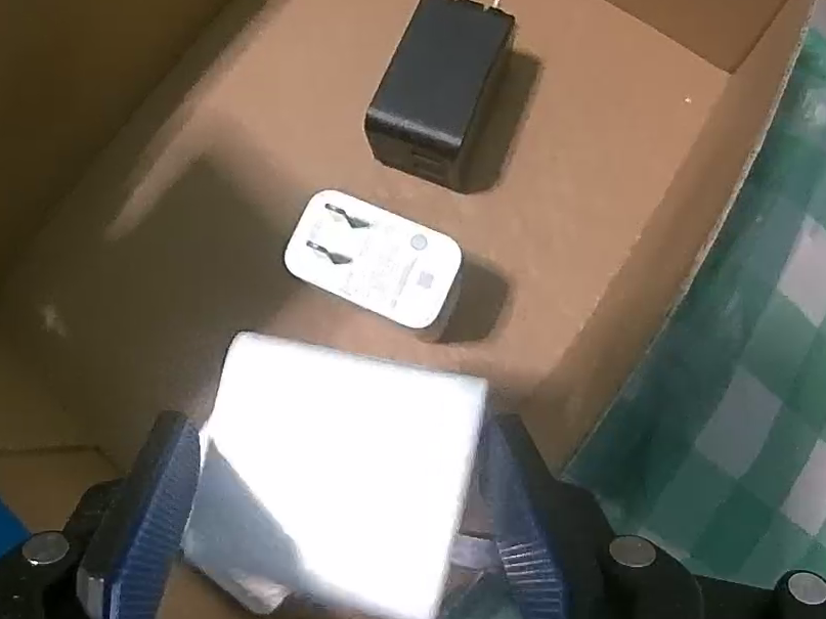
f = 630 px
**Question:** Starting from the black charger, which way in the image do you go to reach the white plug adapter at <374, 264>: up or down?
**Answer:** down

**Question:** Given a maximum jaw aperture of 3 in, is the white plug adapter at <374, 264> too wide to be grasped between the jaws? True or false?
**Answer:** false

**Question:** From the camera's point of view, does the white block adapter at <338, 474> need to move closer or farther to get to the white plug adapter at <374, 264>?
**Answer:** farther

**Question:** To bring the white block adapter at <338, 474> over to the white plug adapter at <374, 264>, does the robot need to move it down or up in the image?
**Answer:** up

**Question:** Quick one: is the black charger farther from the lens than the white block adapter at <338, 474>, or closer?
**Answer:** farther

